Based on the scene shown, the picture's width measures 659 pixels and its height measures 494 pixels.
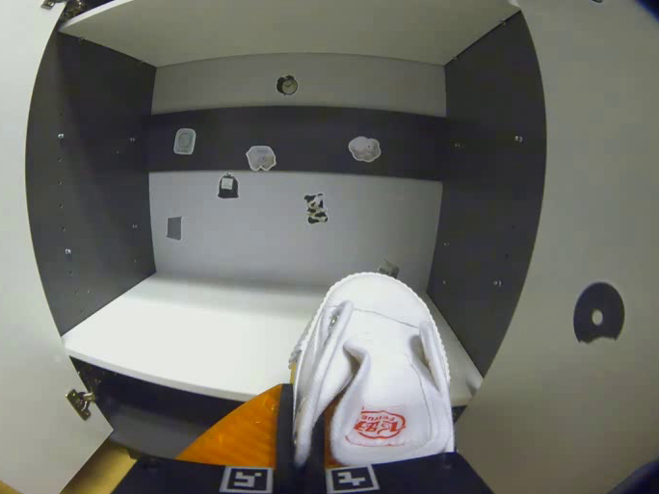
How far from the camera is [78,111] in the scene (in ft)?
0.83

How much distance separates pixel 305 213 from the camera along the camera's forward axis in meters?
0.48

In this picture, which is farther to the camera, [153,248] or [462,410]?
[153,248]

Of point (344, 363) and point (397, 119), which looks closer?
point (344, 363)

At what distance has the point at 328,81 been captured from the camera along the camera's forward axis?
414mm

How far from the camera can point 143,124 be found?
40.9 cm

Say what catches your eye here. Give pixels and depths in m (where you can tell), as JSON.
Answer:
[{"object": "open shoe cabinet", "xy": [296, 9]}, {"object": "white canvas shoe", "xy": [376, 369], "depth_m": 0.127}]

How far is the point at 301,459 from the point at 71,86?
1.508 feet

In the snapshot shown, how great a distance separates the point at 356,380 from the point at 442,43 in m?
0.47

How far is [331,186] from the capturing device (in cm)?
46.5

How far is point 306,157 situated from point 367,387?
40.5cm

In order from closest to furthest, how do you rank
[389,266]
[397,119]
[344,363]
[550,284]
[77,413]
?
[344,363] < [550,284] < [77,413] < [397,119] < [389,266]

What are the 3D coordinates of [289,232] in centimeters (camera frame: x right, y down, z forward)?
(-6.4, -2.6, 48.7)

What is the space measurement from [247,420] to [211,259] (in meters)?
0.44

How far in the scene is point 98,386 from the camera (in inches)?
11.60

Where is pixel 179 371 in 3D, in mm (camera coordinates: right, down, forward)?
(-146, 143, 256)

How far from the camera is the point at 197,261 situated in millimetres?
501

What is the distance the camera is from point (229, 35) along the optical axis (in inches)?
12.54
